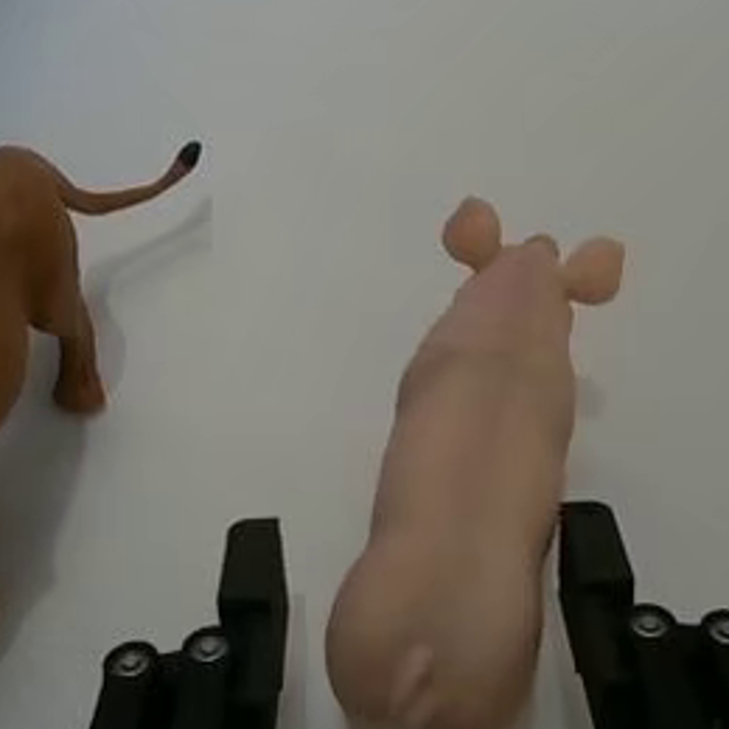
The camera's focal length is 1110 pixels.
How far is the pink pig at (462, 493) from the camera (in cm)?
17.1
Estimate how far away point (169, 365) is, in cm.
21.9
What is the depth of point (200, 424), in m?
0.212
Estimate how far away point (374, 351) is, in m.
0.225
